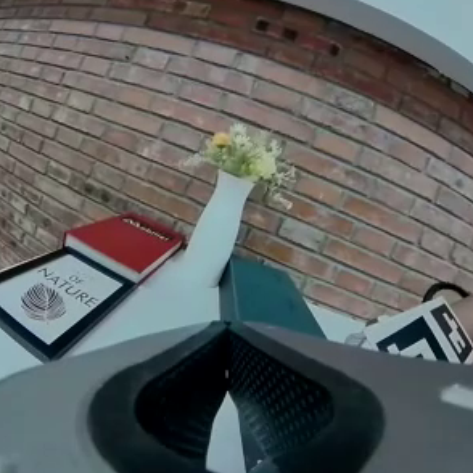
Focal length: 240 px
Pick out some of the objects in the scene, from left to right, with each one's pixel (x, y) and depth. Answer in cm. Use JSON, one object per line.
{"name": "red book", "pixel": [132, 246], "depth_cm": 47.1}
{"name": "white vase", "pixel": [213, 240], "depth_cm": 48.5}
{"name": "yellow flower bouquet", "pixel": [238, 152], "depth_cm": 44.6}
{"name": "dark green box", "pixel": [250, 292], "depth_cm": 40.2}

